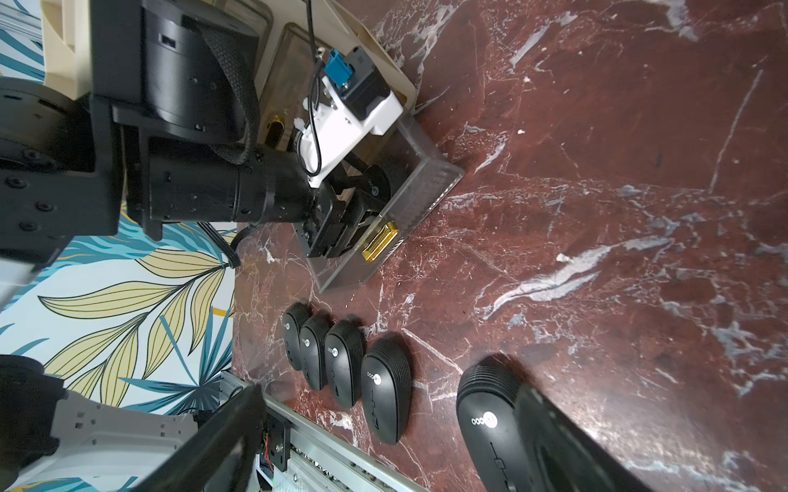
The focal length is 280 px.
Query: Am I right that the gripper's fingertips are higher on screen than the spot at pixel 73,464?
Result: Yes.
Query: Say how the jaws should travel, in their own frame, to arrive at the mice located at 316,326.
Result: 10.1 centimetres to the left, 18.4 centimetres down and 23.3 centimetres forward.
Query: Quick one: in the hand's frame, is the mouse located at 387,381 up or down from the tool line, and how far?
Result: 15.3 centimetres down.
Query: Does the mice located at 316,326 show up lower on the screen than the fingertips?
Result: No.
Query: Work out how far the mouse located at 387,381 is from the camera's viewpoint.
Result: ~27.7 centimetres.
